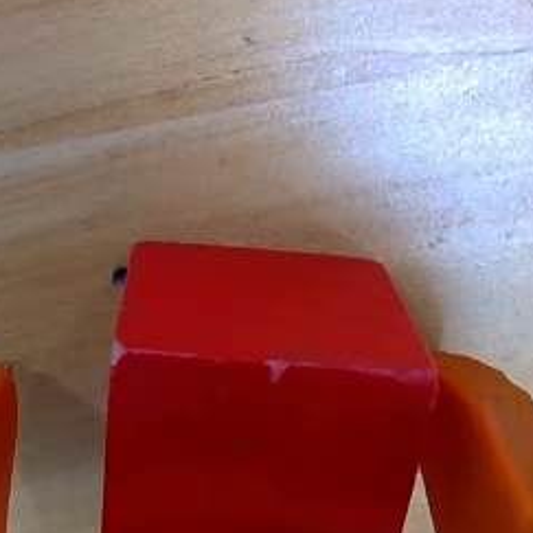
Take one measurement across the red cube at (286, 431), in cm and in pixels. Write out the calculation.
Actual size ≈ 4.0 cm
Endpoints: (107, 418), (422, 442)
Apparent size = √((422 − 107)² + (442 − 418)²) = 316 px
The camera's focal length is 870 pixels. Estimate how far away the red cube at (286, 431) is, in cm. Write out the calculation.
Distance = focal length × actual size / apparent size = 870 × 4.0 / 316 = 11.0 cm
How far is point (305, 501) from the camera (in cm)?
11.5
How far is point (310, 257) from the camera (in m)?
0.14
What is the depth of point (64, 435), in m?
0.16
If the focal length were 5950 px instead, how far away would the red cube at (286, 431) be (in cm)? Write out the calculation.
Distance = focal length × actual size / apparent size = 5950 × 4.0 / 316 = 75.3 cm
